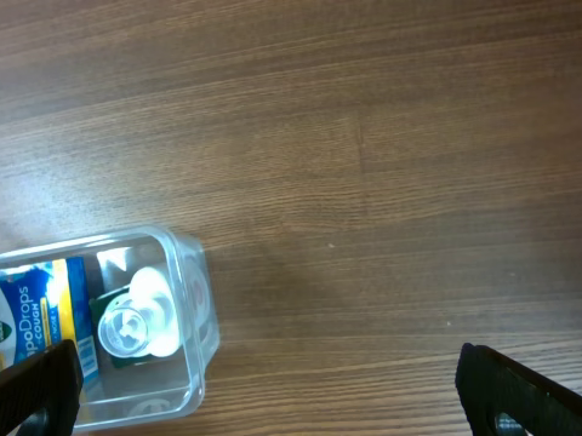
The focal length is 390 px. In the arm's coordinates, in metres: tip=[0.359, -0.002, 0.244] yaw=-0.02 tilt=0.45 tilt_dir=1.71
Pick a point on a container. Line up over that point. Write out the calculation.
Container: at (146, 389)
Spot straight below the gripper: (302, 261)
Offset right in the picture ≈ -0.145 m
Offset up in the picture ≈ -0.123 m
Picture right, in the arm's axes = (cos(yaw), sin(yaw)) = (cos(-0.02), sin(-0.02)) = (1.000, -0.020)
Picture up, in the arm's axes = (-sin(yaw), cos(yaw)) = (0.020, 1.000)
Move = offset right × picture right + offset up × picture up = -0.145 × (1.000, -0.020) + (-0.123) × (0.020, 1.000) = (-0.147, -0.120) m
Target = tip + move = (0.359, -0.002) + (-0.147, -0.120) = (0.212, -0.122) m
Distance to move = √((-0.147)² + (-0.120)²) = 0.190 m
Lined up before the move (within 0.02 m)? 0.190 ≥ 0.02, so no
